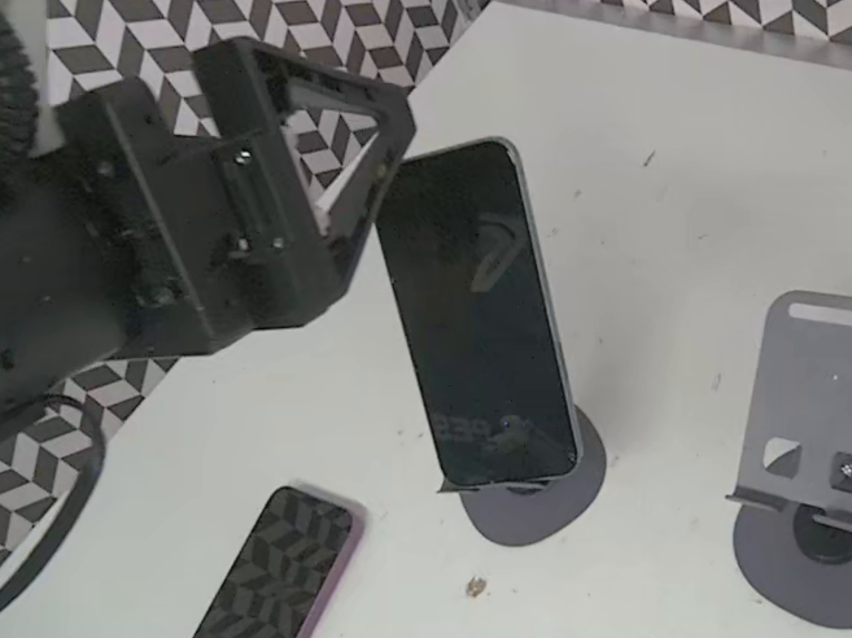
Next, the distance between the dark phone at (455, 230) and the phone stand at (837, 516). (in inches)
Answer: 7.5in
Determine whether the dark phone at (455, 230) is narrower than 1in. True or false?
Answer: false
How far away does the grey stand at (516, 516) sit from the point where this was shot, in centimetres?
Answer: 46.5cm
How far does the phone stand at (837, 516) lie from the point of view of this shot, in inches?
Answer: 13.1in
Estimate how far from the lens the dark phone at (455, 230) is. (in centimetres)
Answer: 37.9cm
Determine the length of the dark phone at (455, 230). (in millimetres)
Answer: 148mm
